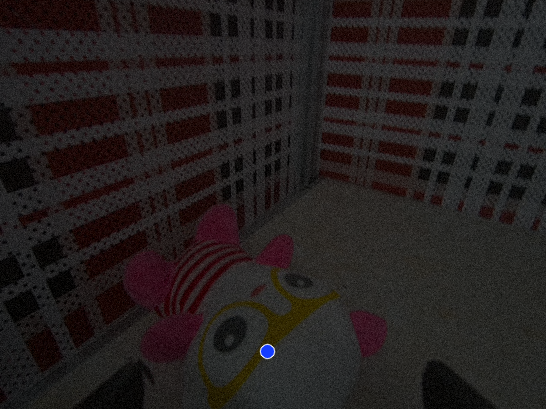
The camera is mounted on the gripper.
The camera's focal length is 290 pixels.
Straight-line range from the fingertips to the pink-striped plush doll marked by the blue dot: 3 inches.
